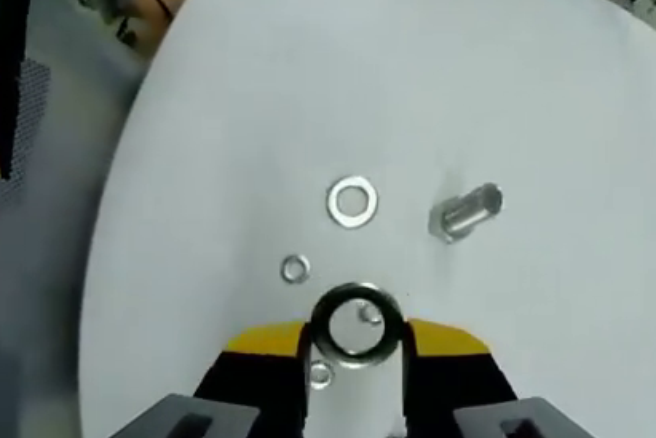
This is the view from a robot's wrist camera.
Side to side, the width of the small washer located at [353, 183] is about 34 mm.
